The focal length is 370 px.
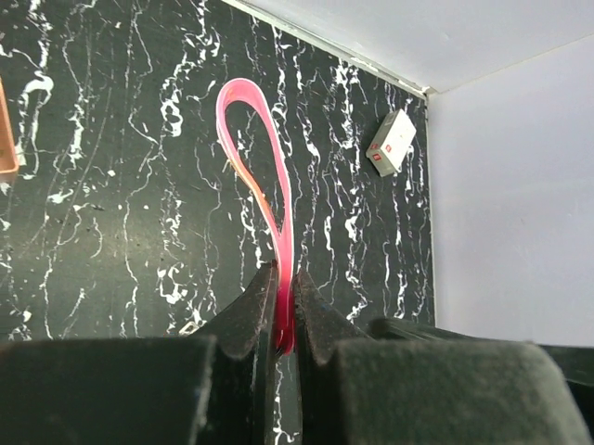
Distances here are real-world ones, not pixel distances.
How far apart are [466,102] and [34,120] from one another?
0.758 m

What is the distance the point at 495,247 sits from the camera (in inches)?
27.11

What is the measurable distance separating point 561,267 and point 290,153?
0.495 metres

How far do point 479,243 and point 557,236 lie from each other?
13.1 cm

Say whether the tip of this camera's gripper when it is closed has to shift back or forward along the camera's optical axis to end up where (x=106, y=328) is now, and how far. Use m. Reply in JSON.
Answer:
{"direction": "forward", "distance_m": 0.209}

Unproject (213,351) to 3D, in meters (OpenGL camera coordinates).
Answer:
(-0.008, -0.013, -0.036)

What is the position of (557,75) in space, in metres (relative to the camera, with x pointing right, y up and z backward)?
(0.470, 0.263, -0.632)

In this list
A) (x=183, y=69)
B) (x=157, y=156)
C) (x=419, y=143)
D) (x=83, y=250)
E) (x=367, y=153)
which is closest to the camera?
(x=83, y=250)

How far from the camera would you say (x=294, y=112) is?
541 millimetres

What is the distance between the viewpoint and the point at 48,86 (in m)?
0.348

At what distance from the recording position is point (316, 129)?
0.564 meters

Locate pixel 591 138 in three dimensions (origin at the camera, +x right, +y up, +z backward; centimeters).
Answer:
(49.2, 14.1, -58.7)

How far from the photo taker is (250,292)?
108mm

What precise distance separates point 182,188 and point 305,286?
33.9 centimetres

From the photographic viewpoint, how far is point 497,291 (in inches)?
26.75

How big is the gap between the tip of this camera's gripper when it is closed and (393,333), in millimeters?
57

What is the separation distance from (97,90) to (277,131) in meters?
0.231

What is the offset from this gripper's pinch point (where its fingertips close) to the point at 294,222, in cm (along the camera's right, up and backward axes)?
(0.8, 2.3, -37.0)

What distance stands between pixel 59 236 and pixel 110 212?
0.169ft

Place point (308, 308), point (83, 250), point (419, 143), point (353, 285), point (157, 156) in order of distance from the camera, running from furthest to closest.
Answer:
point (419, 143) → point (353, 285) → point (157, 156) → point (83, 250) → point (308, 308)

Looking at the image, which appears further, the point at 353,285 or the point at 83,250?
the point at 353,285

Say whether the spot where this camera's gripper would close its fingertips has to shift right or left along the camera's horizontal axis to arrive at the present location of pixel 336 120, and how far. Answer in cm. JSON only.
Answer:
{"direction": "right", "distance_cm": 7.7}

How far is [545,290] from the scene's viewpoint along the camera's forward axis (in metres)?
0.619

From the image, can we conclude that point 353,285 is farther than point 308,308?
Yes

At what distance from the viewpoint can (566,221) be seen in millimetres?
603

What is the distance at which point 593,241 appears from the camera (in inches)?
22.63

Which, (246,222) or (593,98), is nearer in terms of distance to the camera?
(246,222)
